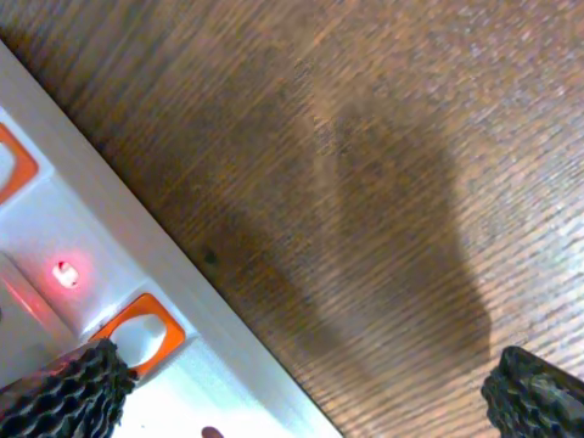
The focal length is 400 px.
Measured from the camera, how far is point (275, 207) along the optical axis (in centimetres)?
10.5

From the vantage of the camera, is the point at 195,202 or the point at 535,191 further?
the point at 195,202

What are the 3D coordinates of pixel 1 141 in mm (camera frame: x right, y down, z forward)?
(-69, -18, 96)

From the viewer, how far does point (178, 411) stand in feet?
0.333

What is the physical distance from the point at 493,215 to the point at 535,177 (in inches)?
0.49

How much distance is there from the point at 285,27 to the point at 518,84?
5.4 cm

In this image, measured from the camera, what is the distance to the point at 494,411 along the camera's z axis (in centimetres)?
9.4

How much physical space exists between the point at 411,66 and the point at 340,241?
0.149 ft

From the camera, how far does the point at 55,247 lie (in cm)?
9.8

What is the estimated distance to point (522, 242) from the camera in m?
0.091

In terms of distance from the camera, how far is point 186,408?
0.331ft

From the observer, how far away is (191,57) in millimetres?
101

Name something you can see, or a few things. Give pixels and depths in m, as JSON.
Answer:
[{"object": "socket", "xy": [9, 231], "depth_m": 0.098}, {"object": "lit red lamp", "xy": [68, 273], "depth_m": 0.098}]

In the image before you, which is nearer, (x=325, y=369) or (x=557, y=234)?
(x=557, y=234)

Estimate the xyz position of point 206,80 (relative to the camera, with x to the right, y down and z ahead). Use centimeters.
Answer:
(-2.2, -3.5, 10.1)

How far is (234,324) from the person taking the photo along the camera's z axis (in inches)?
4.40

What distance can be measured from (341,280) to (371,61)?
2.18 inches
